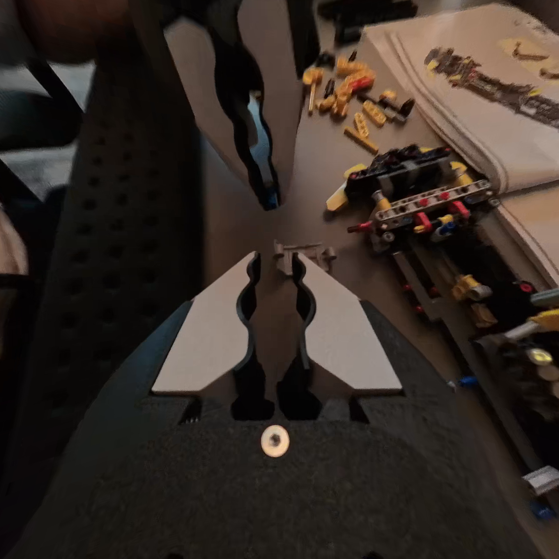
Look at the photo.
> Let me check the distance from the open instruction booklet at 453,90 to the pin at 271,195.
244 mm
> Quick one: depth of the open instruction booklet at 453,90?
236 mm
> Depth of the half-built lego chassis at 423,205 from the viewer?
160 mm
